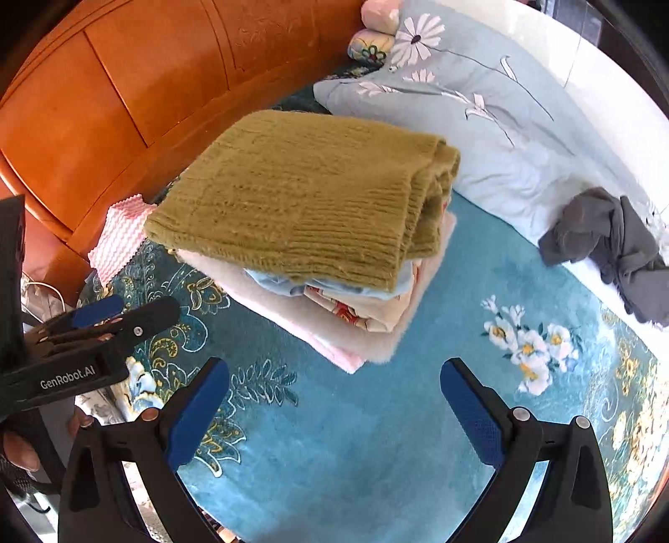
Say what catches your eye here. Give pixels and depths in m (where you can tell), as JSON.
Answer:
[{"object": "olive knitted sweater", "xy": [305, 200], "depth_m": 0.182}, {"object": "grey floral pillow", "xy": [459, 104], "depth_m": 0.368}, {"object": "orange wooden headboard", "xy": [125, 92]}, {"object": "pink-and-white striped cloth", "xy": [121, 238], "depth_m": 0.424}, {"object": "teal floral bedspread", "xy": [355, 450], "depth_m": 0.288}, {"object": "crumpled dark grey garment", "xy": [614, 247]}]

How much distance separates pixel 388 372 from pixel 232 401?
0.222 meters

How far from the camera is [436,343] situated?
0.341 m

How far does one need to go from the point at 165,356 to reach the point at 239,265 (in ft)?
0.977

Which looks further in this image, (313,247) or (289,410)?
(289,410)

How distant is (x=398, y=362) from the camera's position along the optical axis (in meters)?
0.334

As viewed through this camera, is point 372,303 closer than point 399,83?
Yes

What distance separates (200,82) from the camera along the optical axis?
41.9cm

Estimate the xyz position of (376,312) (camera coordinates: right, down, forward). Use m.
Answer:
(0.038, 0.021, 0.208)

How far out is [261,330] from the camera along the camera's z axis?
1.196 feet

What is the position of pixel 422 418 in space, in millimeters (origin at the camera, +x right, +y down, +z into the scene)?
(123, 177, 299)

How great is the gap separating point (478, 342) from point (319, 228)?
1.013 feet

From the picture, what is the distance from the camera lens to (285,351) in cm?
35.0

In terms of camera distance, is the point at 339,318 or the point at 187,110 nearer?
the point at 339,318

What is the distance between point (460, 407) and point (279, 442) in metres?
0.290

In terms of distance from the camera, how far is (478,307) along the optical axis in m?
0.358

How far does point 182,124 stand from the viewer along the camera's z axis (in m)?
0.464

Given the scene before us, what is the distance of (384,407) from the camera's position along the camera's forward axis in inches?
12.21
